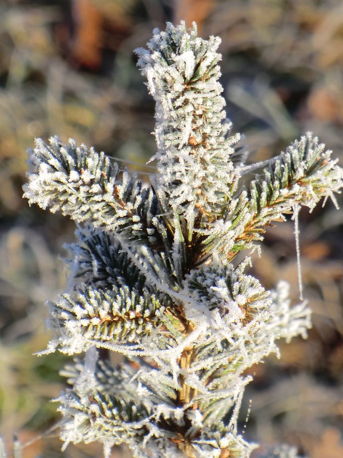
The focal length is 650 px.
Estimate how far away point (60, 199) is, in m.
0.247
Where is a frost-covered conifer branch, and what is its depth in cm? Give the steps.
Location: (189, 122)
Edge pixels: (175, 27), (191, 237)
Apparent size = sqrt((191 - 175)**2 + (237 - 27)**2) = 211 px
True size ~ 7.7 cm
Depth = focal length * true size / apparent size = 650 * 7.7 / 211 = 23.7 cm
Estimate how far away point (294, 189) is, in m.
0.250
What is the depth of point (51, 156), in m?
0.244
